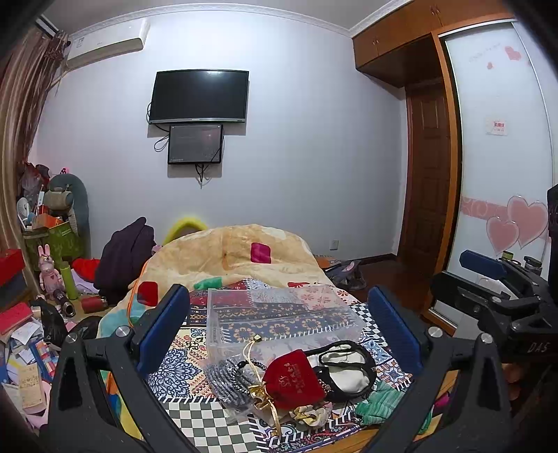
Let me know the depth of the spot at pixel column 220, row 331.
About 37.1 centimeters
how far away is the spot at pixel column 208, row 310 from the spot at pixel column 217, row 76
About 159.3 centimeters
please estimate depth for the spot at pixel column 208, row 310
About 31.7 centimeters
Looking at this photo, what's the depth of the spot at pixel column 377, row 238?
About 216.6 centimeters
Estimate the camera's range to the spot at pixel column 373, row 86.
About 174.0 centimeters
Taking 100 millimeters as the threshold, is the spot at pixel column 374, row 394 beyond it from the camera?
Yep
